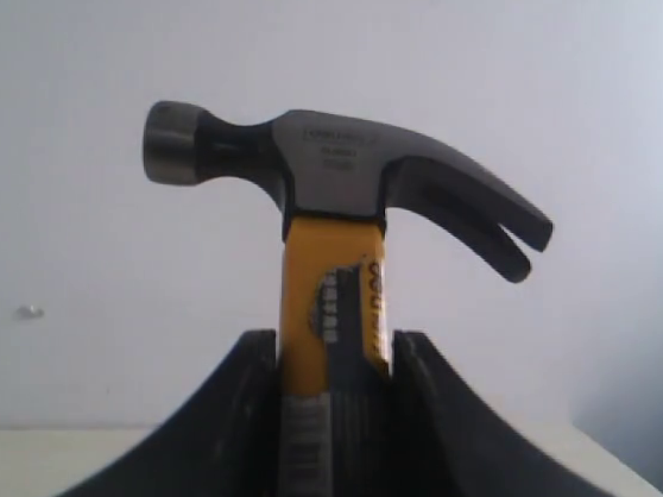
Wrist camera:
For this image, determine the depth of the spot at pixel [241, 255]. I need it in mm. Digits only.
605
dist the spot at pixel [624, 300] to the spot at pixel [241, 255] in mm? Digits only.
601
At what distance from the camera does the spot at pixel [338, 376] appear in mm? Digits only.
97
